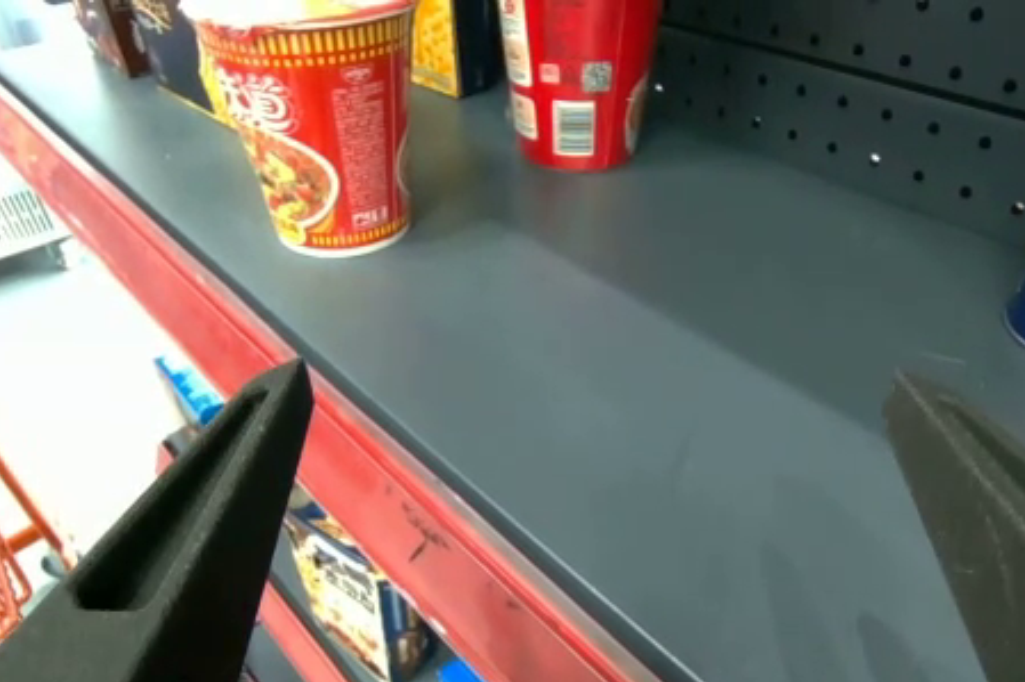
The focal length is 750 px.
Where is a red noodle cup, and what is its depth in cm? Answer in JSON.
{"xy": [576, 42], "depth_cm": 38.7}
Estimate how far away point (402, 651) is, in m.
0.614
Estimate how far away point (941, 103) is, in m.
0.368
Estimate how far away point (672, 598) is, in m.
0.223
